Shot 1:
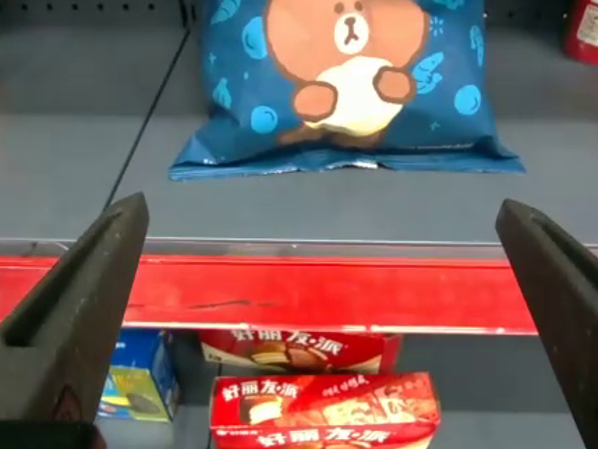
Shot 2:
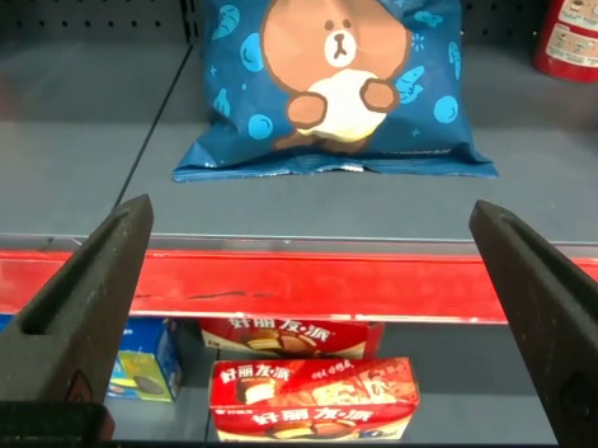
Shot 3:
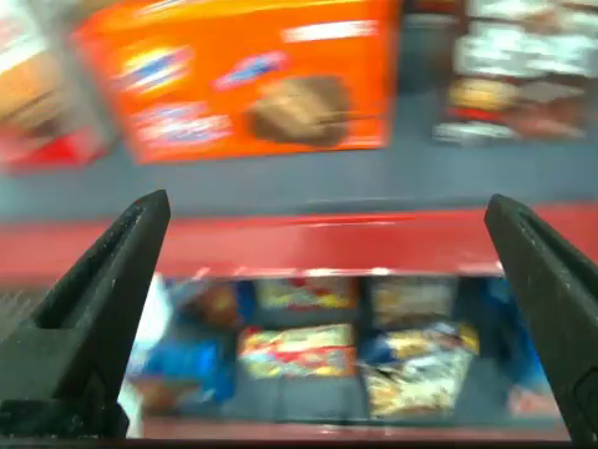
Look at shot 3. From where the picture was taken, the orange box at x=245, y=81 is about 25.5 cm away.
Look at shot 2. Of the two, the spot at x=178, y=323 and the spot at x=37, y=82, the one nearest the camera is the spot at x=37, y=82.
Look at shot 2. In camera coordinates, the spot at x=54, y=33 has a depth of 43.6 cm.
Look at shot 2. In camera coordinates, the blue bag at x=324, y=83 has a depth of 24.7 cm.
